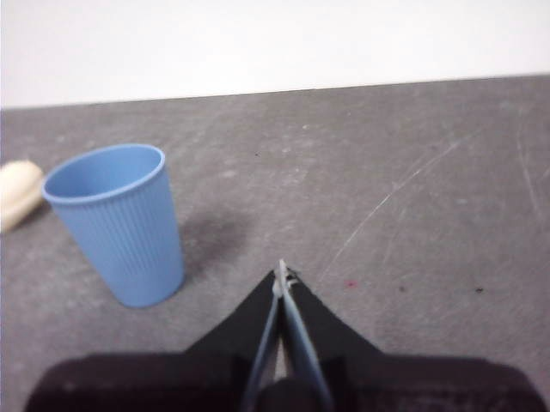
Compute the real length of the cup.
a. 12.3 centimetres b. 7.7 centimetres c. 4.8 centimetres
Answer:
a
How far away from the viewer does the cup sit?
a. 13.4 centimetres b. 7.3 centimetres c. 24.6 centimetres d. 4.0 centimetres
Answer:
c
